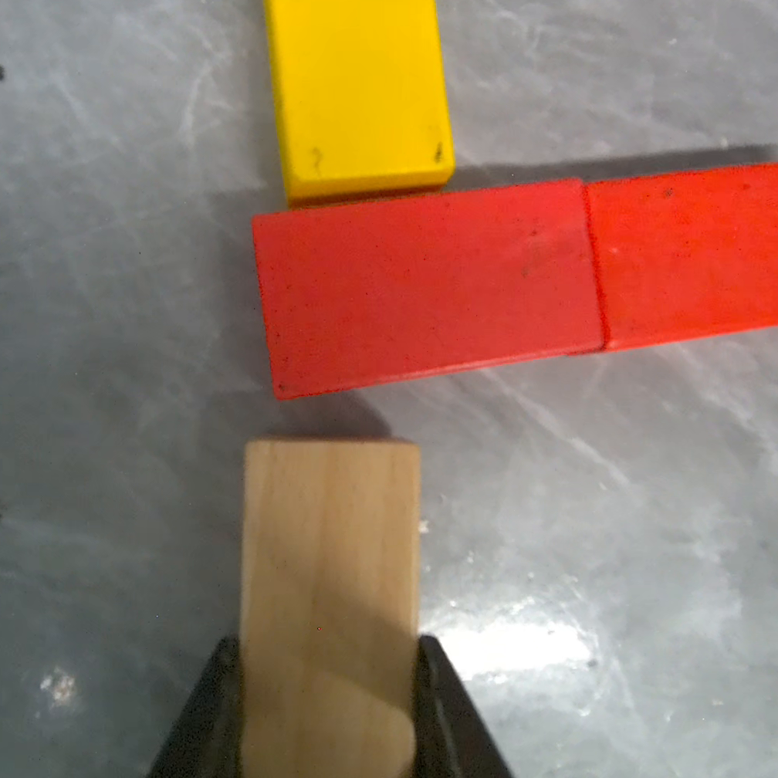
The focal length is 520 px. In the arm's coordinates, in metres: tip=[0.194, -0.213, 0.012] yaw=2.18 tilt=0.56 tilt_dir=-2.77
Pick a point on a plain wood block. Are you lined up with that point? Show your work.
Plain wood block: at (329, 584)
Spot straight below the gripper: (337, 661)
Error right in the picture ≈ -0.003 m
Error up in the picture ≈ 0.018 m
Picture right, in the arm's axes = (cos(yaw), sin(yaw)) = (cos(2.18), sin(2.18)) = (-0.572, 0.820)
Picture up, in the arm's axes = (-sin(yaw), cos(yaw)) = (-0.820, -0.572)
Move = error right · picture right + error up · picture up = -0.003 · (-0.572, 0.820) + 0.018 · (-0.820, -0.572) = (-0.013, -0.013) m
Goal = tip + move = (0.194, -0.213) + (-0.013, -0.013) = (0.181, -0.226) m
Length of the move = √((-0.013)² + (-0.013)²) = 0.018 m
Lined up (within 0.02 m)? 0.018 < 0.02, so yes
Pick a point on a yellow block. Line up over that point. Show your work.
Yellow block: at (353, 40)
Spot straight below the gripper: (337, 661)
Error right in the picture ≈ 0.002 m
Error up in the picture ≈ 0.104 m
Picture right, in the arm's axes = (cos(yaw), sin(yaw)) = (cos(2.18), sin(2.18)) = (-0.572, 0.820)
Picture up, in the arm's axes = (-sin(yaw), cos(yaw)) = (-0.820, -0.572)
Move = error right · picture right + error up · picture up = 0.002 · (-0.572, 0.820) + 0.104 · (-0.820, -0.572) = (-0.086, -0.058) m
Goal = tip + move = (0.194, -0.213) + (-0.086, -0.058) = (0.108, -0.271) m
Length of the move = √((-0.086)² + (-0.058)²) = 0.104 m
Lined up already (within 0.02 m)? 0.104 ≥ 0.02, so no
